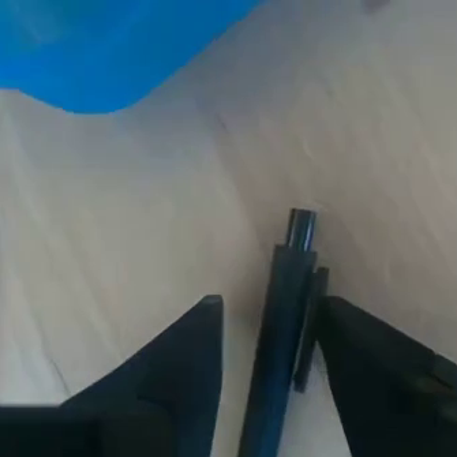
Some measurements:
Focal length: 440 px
**Guess how far the black pen is from the lens. Measure in millimeters. A rough figure will do. Reply in plain English.**
The black pen appears at a camera distance of 98 mm.

